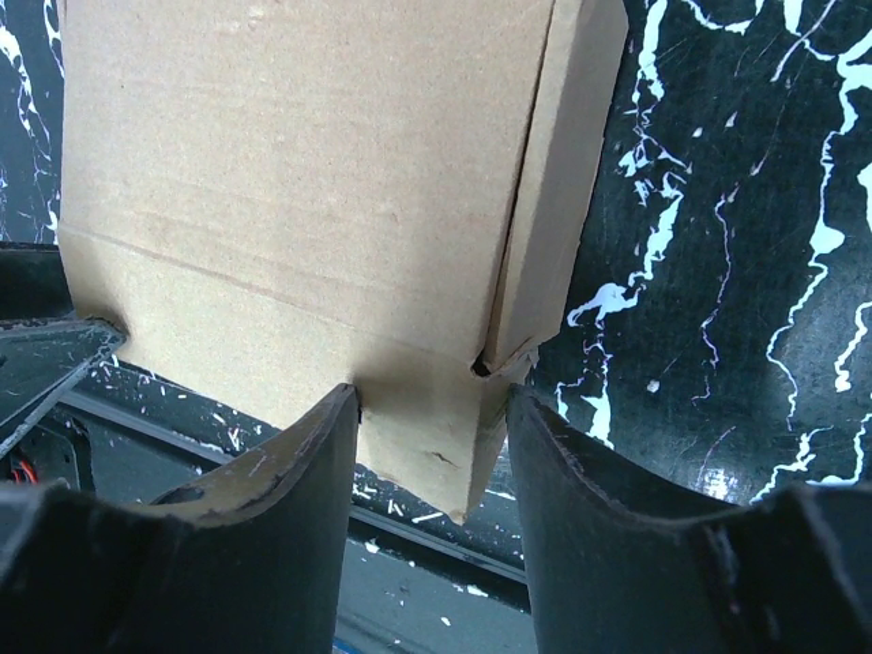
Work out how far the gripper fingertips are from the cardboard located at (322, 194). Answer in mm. 63 mm
